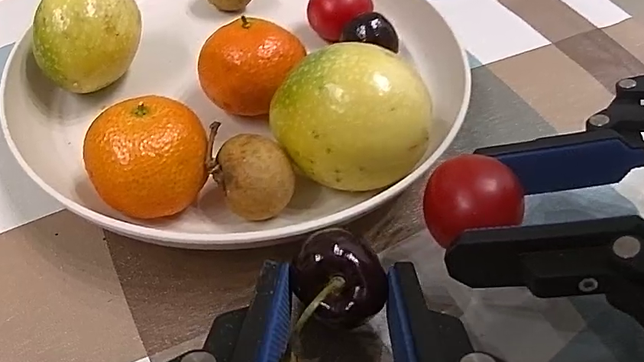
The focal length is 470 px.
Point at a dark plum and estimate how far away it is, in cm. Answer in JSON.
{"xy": [370, 27], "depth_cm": 26.2}
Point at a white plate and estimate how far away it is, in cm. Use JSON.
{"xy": [43, 120], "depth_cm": 21.3}
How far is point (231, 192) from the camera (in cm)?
18.4
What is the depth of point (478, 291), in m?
0.191
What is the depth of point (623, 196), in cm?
24.0
